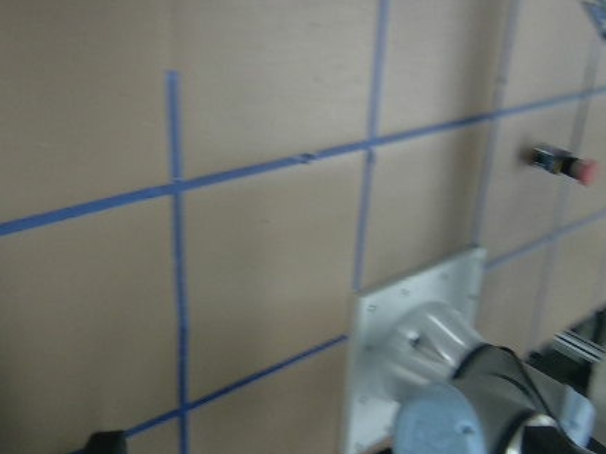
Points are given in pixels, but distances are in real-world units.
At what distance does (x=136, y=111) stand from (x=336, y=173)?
10.05 inches

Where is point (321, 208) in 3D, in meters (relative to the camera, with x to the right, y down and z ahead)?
(0.020, -0.020, 0.695)

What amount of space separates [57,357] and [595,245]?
1051mm

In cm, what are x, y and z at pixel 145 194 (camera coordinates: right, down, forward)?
(-13.4, -2.8, 54.0)

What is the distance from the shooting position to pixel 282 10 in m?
0.563

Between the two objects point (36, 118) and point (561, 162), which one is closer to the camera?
point (36, 118)

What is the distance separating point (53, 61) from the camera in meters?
0.446

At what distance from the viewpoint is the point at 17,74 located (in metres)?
0.433

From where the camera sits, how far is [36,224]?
0.484 m

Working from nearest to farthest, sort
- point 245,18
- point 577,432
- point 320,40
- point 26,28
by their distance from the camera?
point 26,28 → point 245,18 → point 320,40 → point 577,432

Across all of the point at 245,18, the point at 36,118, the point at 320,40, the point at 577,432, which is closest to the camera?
the point at 36,118

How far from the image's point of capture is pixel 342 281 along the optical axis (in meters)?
0.768

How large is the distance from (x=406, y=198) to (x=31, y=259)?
1.490 feet

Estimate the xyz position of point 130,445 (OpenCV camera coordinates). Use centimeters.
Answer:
(-17.2, 21.8, 63.9)

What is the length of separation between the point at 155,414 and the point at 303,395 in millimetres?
220

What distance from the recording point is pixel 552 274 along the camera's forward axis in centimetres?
117.3

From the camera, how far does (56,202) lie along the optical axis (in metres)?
0.488

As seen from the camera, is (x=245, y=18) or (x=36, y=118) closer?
(x=36, y=118)

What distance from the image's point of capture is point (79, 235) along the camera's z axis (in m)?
0.513

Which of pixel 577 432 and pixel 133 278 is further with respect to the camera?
pixel 577 432

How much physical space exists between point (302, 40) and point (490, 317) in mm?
647

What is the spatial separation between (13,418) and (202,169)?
0.267m

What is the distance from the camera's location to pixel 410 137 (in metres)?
0.752
